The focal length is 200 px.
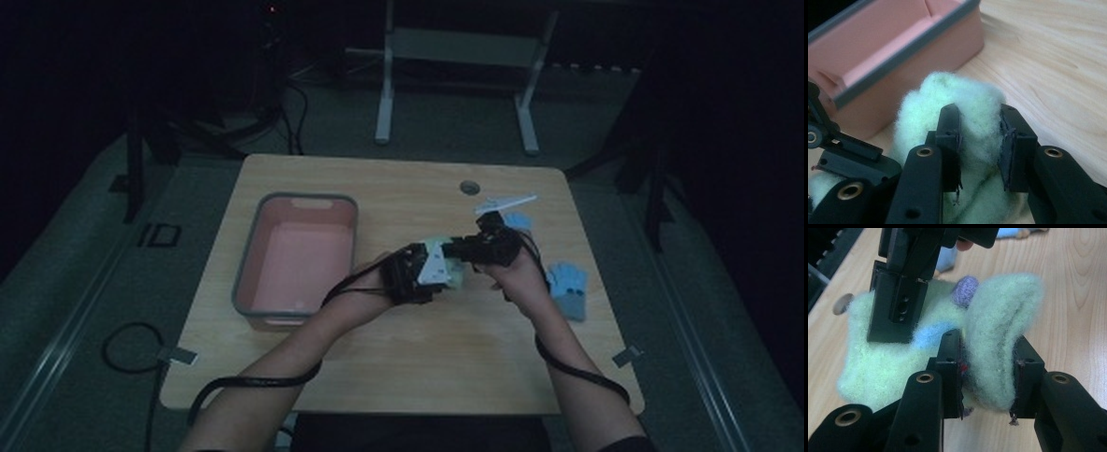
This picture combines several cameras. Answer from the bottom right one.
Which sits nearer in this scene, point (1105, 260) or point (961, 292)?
point (961, 292)

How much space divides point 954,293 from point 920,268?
0.074ft

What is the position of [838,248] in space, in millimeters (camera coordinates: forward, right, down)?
(1880, -1096, -839)

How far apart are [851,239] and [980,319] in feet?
7.372

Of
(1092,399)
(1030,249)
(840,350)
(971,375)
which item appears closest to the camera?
(1092,399)

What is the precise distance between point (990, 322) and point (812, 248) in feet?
7.155

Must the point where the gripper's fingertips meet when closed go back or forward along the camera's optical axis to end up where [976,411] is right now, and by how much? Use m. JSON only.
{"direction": "forward", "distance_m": 0.094}

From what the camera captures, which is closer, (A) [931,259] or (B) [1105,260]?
(A) [931,259]

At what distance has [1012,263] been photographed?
27.9 centimetres

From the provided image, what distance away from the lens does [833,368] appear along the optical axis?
0.315m

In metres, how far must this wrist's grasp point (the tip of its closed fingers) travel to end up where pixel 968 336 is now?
0.026

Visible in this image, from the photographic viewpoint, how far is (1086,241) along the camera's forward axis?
0.830ft

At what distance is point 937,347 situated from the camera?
9.5cm

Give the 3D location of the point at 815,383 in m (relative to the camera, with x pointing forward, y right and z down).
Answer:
(0.316, -0.220, 0.067)

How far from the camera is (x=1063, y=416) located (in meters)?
0.054

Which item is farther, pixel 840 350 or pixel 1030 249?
pixel 840 350

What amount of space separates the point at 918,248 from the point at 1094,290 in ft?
0.712

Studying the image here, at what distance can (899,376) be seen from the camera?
0.298 ft

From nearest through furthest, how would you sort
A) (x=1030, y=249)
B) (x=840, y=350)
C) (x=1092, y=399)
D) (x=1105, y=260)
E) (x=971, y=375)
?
(x=1092, y=399) < (x=971, y=375) < (x=1105, y=260) < (x=1030, y=249) < (x=840, y=350)

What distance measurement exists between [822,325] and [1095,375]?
0.430 m

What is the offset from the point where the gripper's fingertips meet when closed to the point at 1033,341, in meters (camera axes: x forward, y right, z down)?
(0.106, 0.071, -0.006)

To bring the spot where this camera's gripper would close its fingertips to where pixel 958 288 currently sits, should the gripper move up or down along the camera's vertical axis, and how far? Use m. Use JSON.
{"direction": "up", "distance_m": 0.034}

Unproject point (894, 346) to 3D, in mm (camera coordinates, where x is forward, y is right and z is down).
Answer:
(98, -30, 3)

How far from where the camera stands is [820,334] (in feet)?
1.208

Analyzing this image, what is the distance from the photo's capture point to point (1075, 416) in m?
0.053

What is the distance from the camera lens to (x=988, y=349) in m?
0.082

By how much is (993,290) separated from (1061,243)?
0.803 ft
